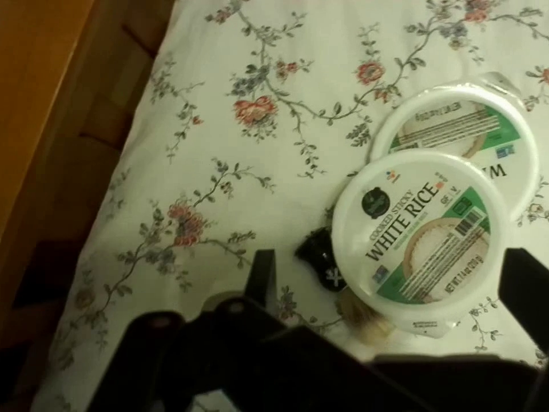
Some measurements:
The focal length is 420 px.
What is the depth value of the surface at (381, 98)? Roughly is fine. approximately 367 millimeters
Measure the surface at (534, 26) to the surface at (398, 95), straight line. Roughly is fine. approximately 137 millimeters
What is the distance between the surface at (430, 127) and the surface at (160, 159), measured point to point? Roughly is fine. approximately 240 millimeters
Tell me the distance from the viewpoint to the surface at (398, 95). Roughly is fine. approximately 365 millimeters
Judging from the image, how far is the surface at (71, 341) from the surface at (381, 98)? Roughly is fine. approximately 355 millimeters
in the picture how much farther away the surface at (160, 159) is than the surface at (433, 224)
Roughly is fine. approximately 63 millimeters
